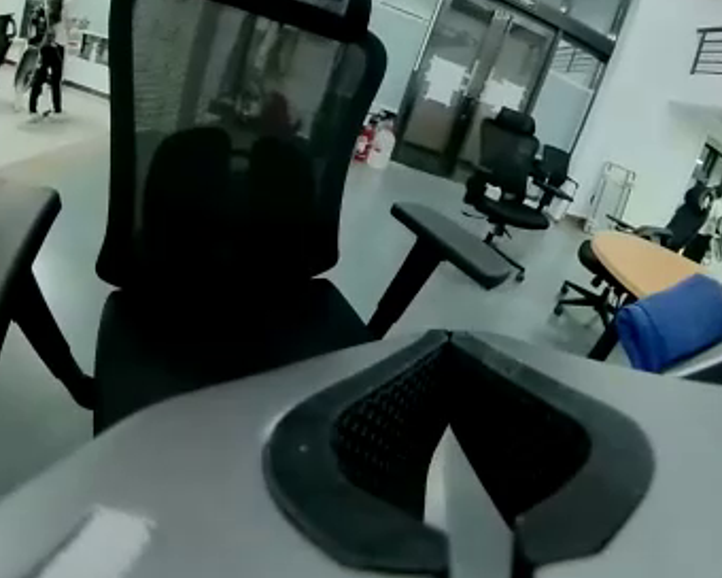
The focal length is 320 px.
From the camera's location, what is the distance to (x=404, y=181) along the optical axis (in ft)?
11.47

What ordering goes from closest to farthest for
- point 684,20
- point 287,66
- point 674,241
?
point 287,66 → point 674,241 → point 684,20

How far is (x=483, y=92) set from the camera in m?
3.40

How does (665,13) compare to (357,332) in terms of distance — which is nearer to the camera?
(357,332)

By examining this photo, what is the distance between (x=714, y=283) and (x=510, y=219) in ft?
5.96

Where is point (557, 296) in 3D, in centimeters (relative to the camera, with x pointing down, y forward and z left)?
(13.0, 213.9, -142.1)

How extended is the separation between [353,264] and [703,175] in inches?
265.51

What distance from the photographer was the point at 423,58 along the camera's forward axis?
3255 millimetres

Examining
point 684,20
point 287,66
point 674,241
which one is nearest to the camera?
point 287,66

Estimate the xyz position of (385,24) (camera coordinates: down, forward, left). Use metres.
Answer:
(-3.200, 3.076, -0.137)

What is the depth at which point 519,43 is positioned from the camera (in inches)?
116.15

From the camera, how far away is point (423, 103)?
358.5 centimetres

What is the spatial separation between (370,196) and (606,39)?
13.299ft

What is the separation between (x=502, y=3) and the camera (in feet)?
8.75

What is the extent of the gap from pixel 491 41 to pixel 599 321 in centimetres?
359.6

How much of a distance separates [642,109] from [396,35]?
373.1 centimetres

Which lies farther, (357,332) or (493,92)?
(493,92)

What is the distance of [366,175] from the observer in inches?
132.21

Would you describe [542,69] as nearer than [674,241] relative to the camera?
No

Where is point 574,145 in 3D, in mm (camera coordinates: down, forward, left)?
(-1923, 3583, -3038)

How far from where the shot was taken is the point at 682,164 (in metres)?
3.22

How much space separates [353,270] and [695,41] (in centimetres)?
584.5

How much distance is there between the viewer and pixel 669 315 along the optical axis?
0.17 m
